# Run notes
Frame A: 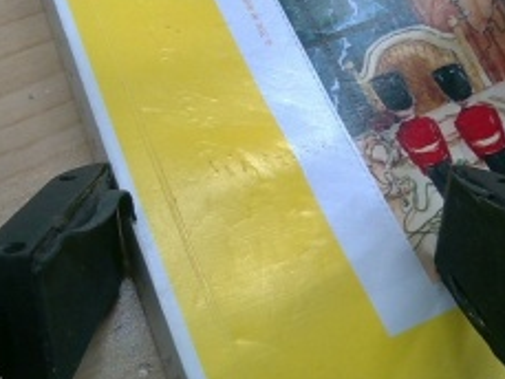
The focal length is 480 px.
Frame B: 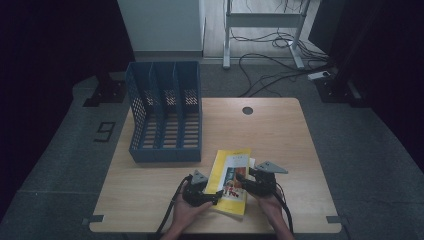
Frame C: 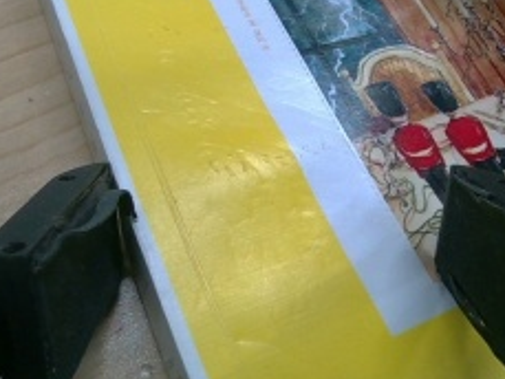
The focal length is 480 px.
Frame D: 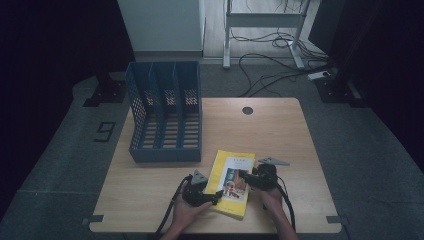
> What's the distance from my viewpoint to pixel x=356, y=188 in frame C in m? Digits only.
0.100
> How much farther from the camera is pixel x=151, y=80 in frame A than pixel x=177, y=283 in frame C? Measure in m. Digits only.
0.021
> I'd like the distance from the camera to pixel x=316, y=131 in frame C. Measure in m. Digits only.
0.105
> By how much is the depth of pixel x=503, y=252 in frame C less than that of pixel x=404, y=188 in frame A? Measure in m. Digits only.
0.026
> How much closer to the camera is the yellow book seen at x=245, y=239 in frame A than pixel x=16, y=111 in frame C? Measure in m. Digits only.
0.027
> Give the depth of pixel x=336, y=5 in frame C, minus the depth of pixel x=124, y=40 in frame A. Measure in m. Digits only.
0.021
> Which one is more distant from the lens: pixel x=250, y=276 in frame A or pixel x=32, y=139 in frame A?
pixel x=32, y=139 in frame A
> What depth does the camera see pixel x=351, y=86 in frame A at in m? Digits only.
0.112
